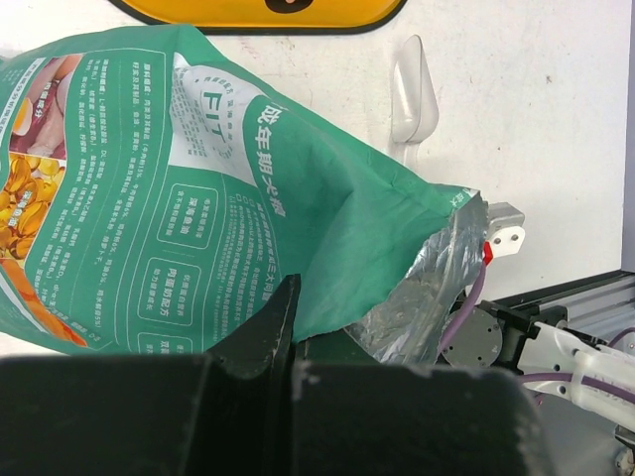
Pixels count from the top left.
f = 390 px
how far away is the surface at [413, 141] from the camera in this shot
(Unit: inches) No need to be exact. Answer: About 19 inches
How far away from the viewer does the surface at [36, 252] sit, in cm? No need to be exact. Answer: About 16 centimetres
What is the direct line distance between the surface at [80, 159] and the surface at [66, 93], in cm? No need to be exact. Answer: About 3 centimetres
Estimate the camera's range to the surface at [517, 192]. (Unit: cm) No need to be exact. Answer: About 57 centimetres
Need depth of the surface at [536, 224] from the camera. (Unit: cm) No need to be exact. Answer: About 59 centimetres
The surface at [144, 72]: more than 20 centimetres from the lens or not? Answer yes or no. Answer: No
